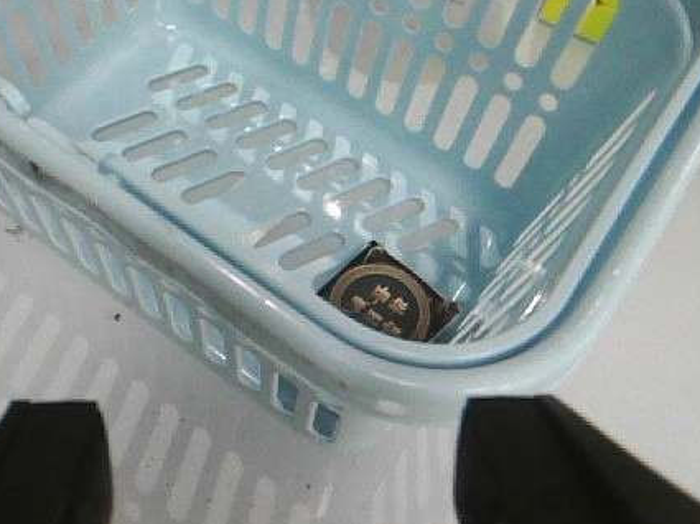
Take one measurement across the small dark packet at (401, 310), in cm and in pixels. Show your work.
True span: about 5.2 cm
Edge pixels: (346, 267), (433, 335)
Span in the image = sqrt((433 - 346)^2 + (335 - 267)^2) = 110 px
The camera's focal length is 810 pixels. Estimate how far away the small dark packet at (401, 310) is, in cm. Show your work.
Distance from the camera = focal length * true span / span in the image = 810 * 5.2 / 110 = 38.3 cm
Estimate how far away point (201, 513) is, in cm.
37.0
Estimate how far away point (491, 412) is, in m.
0.110
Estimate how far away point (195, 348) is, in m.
0.387
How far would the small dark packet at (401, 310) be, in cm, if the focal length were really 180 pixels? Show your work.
Distance from the camera = focal length * true span / span in the image = 180 * 5.2 / 110 = 8.5 cm
